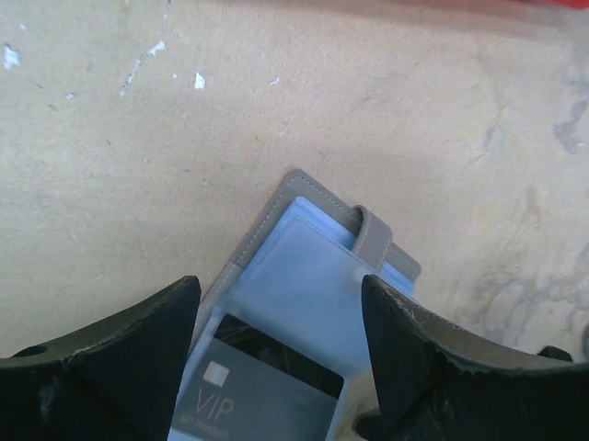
The camera sees point column 48, row 60 at a depth of 6 in.
Looking at point column 331, row 376 and point column 17, row 219, what sits nearer the lens is point column 17, row 219.
Point column 48, row 60 lies at a distance from point column 37, row 311 of about 4 in.
Comparing how far point column 162, row 82 and point column 421, row 402 are from the camera, the farther is point column 162, row 82.
As far as I can tell, point column 37, row 311 is 6 in from the camera.
Point column 382, row 141 is at a depth of 8 in.
Taking depth into account, point column 421, row 402 and point column 382, row 141 are 6 in apart.
The straight-line distance between point column 331, row 376 and point column 17, row 219 is 7 in.
